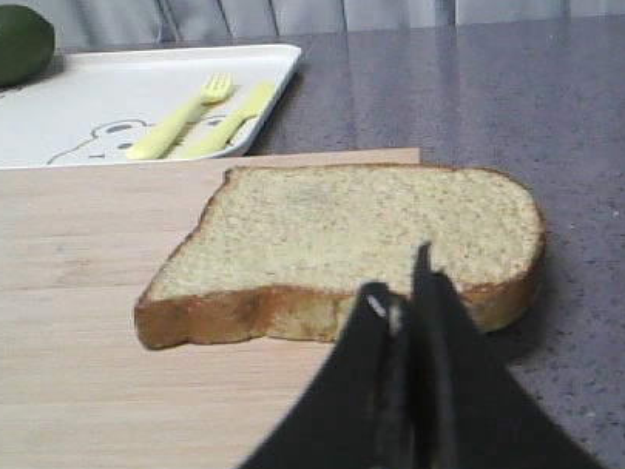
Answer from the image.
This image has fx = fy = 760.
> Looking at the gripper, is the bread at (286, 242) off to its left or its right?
For the bread at (286, 242), it's left.
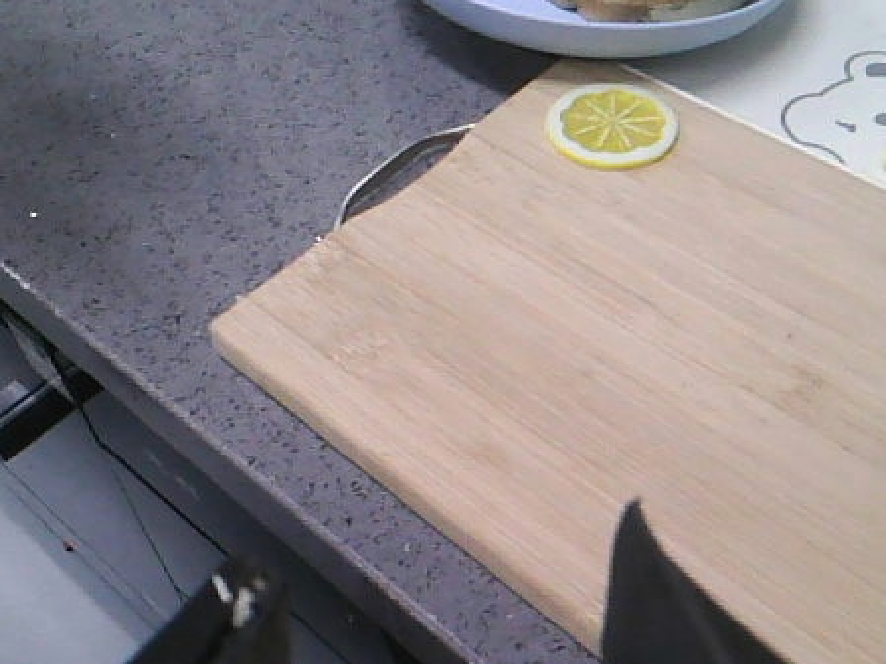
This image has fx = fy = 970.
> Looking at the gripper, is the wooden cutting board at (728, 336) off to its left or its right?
For the wooden cutting board at (728, 336), it's right.
